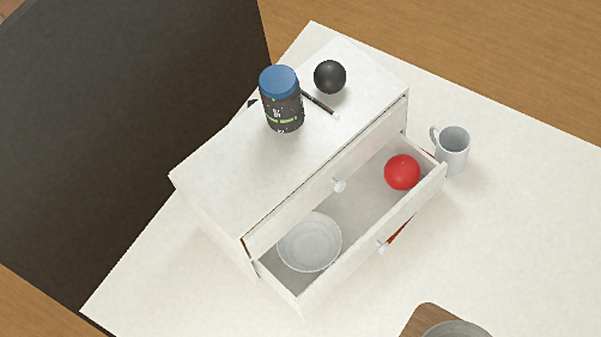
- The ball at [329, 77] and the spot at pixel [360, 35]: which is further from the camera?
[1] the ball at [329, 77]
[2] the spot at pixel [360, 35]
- 2
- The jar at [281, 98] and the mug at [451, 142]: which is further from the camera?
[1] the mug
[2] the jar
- 1
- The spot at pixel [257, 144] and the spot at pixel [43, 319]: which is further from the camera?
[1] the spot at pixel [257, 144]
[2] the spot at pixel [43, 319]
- 2
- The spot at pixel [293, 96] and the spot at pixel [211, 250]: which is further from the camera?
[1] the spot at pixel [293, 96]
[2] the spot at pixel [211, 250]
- 2
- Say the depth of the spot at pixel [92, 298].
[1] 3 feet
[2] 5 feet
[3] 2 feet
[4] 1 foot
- 2
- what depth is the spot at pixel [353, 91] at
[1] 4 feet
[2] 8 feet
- 1
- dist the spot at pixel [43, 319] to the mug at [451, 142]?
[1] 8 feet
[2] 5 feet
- 2
